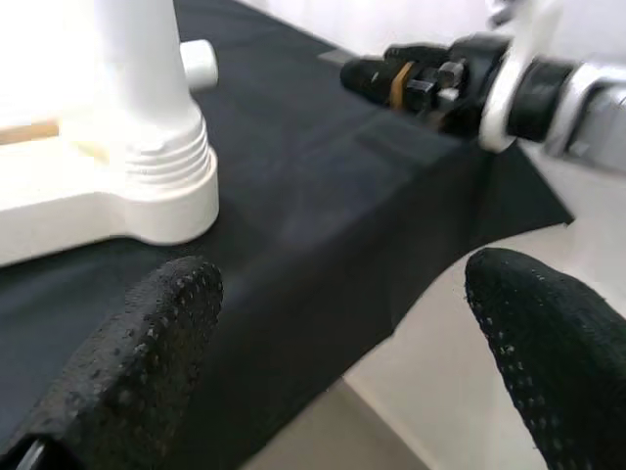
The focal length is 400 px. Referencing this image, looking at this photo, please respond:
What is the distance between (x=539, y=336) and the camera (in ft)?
0.246

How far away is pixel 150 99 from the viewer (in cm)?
21.7

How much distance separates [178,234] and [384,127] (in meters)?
0.228

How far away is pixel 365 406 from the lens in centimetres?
85.4

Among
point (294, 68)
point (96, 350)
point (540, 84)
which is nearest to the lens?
point (96, 350)

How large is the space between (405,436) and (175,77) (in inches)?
30.91

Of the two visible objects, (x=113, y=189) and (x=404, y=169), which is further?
(x=404, y=169)

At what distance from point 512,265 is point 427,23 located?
405 mm

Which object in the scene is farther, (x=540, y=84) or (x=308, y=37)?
(x=308, y=37)

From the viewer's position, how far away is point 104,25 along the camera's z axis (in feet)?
0.616

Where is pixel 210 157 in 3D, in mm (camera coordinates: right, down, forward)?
(-67, -51, 264)

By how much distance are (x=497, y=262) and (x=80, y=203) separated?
223mm

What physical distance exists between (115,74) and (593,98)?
0.241 metres

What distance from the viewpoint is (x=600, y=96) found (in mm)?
201

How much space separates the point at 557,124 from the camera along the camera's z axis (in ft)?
0.709

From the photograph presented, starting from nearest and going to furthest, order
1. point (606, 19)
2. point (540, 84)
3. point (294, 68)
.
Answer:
point (540, 84) < point (606, 19) < point (294, 68)

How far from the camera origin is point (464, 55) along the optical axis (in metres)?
0.244

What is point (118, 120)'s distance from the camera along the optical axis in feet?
0.724

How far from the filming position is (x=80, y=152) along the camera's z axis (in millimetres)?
244

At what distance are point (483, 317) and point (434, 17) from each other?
0.402 metres

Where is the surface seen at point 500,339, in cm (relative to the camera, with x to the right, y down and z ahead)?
(4.0, 2.2, 8.7)

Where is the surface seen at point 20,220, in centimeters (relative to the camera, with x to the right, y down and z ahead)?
(-16.0, -0.8, 22.1)

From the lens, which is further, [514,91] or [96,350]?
[514,91]
